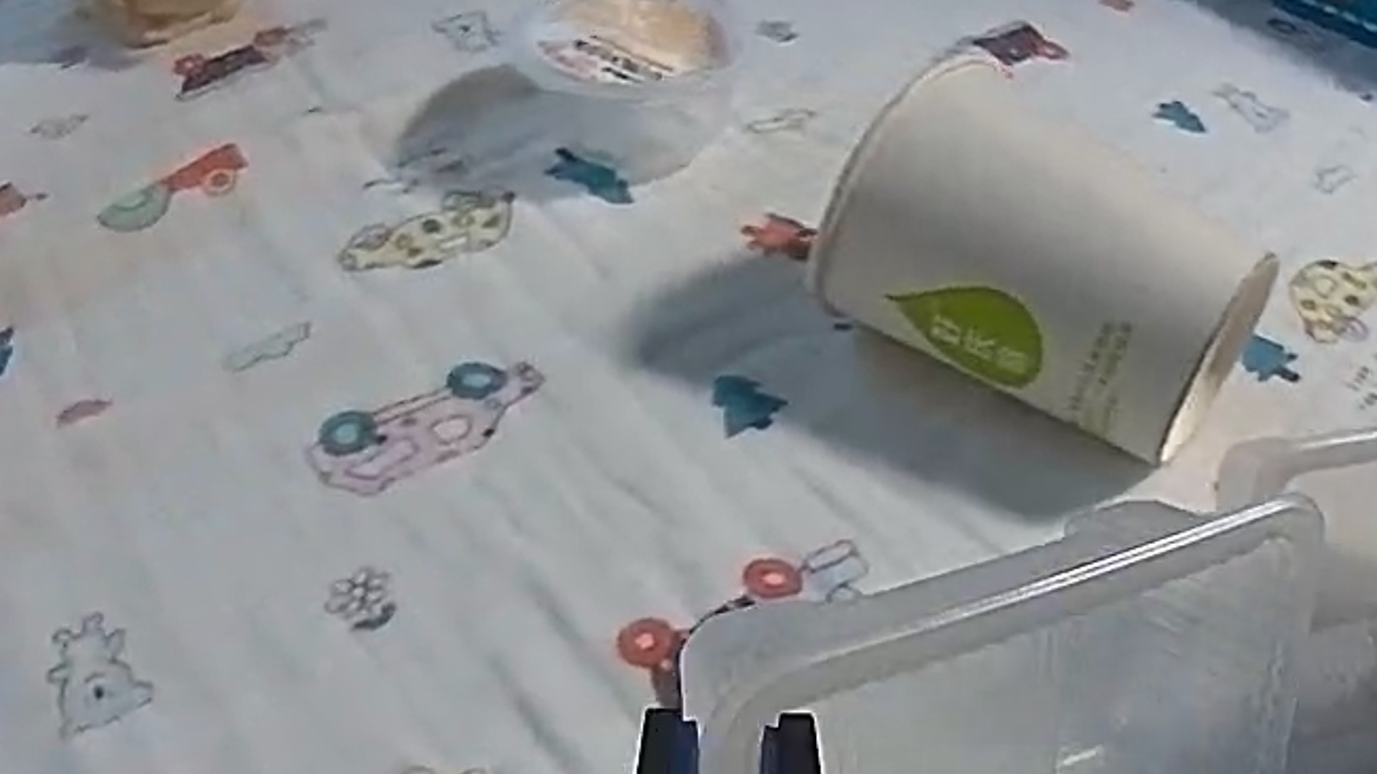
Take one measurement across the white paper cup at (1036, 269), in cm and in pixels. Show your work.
Actual size ≈ 5.7 cm
Opposite edges: (973, 375), (1109, 148)
Apparent size = √((1109 − 973)² + (375 − 148)²) = 265 px
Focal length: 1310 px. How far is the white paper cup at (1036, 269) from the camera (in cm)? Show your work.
Distance from the camera = focal length × actual size / apparent size = 1310 × 5.7 / 265 = 28.2 cm
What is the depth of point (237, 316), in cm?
30.3
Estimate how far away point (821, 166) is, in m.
0.360
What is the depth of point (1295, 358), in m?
0.309
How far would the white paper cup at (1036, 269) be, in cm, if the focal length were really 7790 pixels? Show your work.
Distance from the camera = focal length × actual size / apparent size = 7790 × 5.7 / 265 = 167.6 cm
